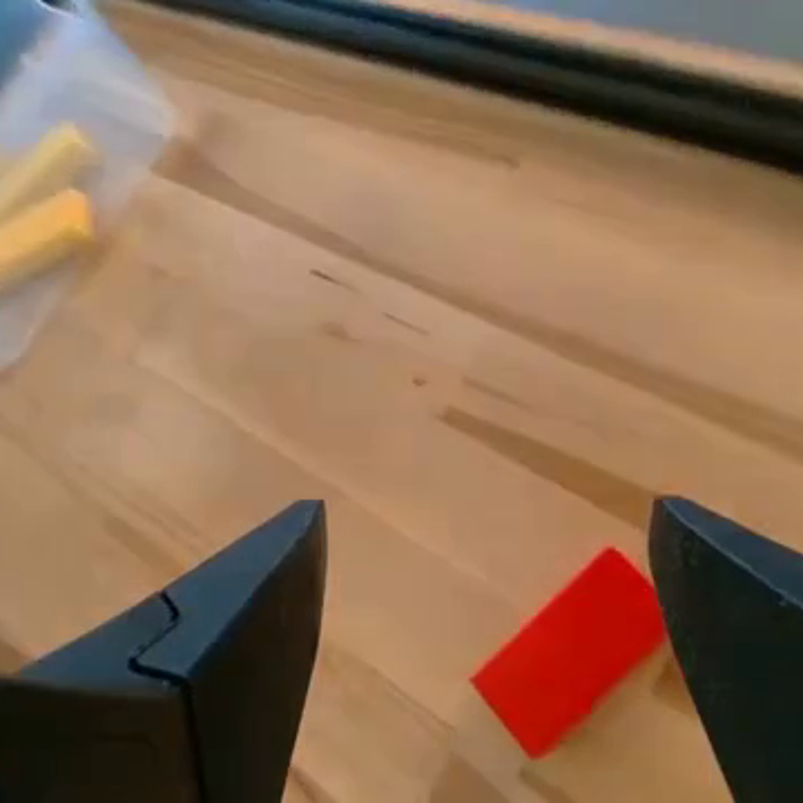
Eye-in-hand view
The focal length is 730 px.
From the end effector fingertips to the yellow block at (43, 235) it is 36.4 cm.
